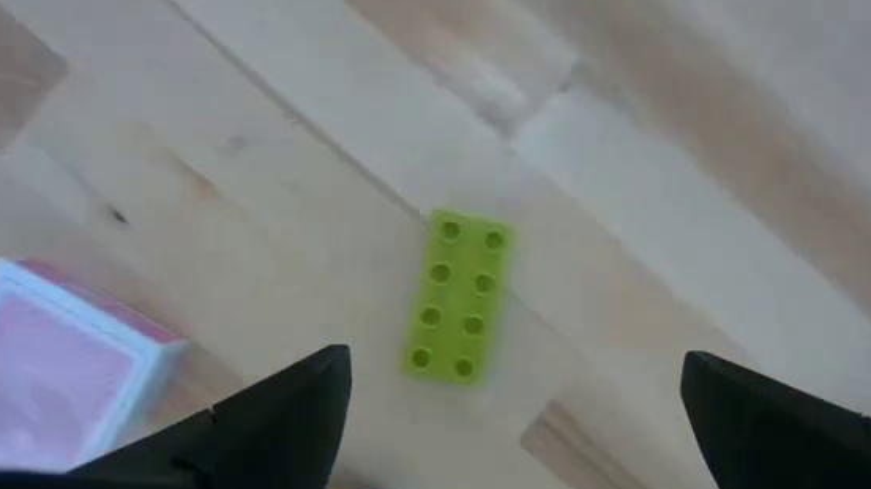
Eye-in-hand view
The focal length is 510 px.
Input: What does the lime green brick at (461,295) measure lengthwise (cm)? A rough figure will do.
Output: 7
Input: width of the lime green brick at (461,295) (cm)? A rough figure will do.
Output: 3
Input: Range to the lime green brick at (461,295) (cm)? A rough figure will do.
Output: 20
